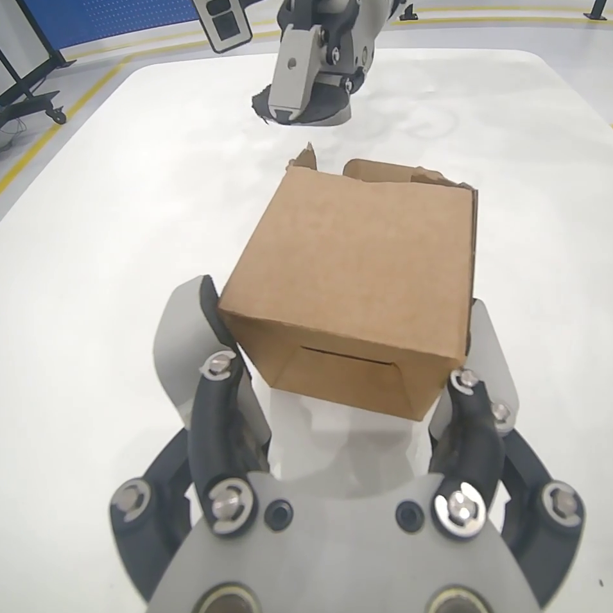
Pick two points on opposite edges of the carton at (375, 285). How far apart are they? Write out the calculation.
Actual span ≈ 8.0 cm
Opposite edges: (242, 254), (469, 307)
Apparent span = √((469 - 242)² + (307 - 254)²) = 233 px
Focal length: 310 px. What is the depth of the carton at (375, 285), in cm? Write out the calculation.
Distance = focal length × actual span / apparent span = 310 × 8.0 / 233 = 10.6 cm
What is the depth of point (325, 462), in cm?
14.4
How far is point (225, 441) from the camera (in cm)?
7.0
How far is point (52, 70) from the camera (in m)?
2.35
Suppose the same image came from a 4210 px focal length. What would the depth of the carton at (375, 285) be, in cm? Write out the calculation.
Distance = focal length × actual span / apparent span = 4210 × 8.0 / 233 = 144.5 cm
